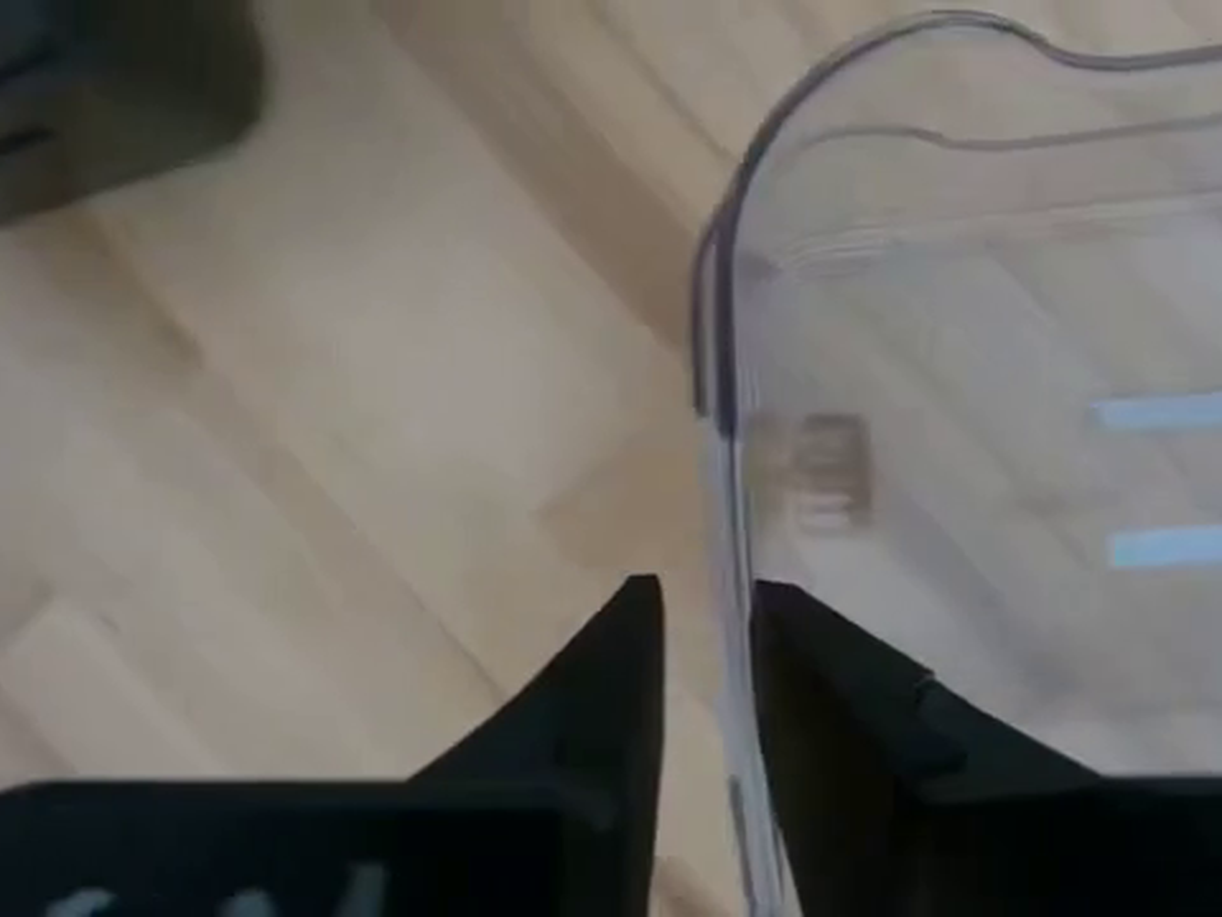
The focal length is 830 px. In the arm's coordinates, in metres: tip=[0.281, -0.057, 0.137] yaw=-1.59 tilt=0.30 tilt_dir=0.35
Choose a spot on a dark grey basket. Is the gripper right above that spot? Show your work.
Dark grey basket: at (3, 103)
Going straight down, the gripper lands at: (727, 487)
Gap right in the image ~ -0.148 m
Gap up in the image ~ 0.087 m
Image right, in the arm's axes = (cos(yaw), sin(yaw)) = (cos(-1.59), sin(-1.59)) = (-0.019, -1.000)
Image up, in the arm's axes = (-sin(yaw), cos(yaw)) = (1.000, -0.019)
Move = gap right * image right + gap up * image up = -0.148 * (-0.019, -1.000) + 0.087 * (1.000, -0.019) = (0.090, 0.146) m
New position = tip + move = (0.281, -0.057) + (0.090, 0.146) = (0.371, 0.089) m
Length of the move = sqrt(0.090**2 + 0.146**2) = 0.172 m
Lined up (within 0.02 m)? 0.172 >= 0.02, so no
